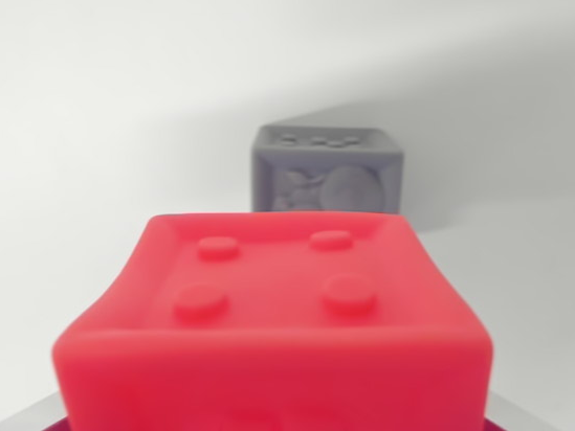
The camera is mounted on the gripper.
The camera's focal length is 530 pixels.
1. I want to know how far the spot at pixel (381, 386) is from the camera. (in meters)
0.069
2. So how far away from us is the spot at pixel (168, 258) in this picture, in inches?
3.5
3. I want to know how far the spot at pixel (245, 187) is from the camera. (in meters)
0.241
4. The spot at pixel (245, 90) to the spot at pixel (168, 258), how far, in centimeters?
15.2
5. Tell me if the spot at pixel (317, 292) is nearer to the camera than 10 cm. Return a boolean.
true
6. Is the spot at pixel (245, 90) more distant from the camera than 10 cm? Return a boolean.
true
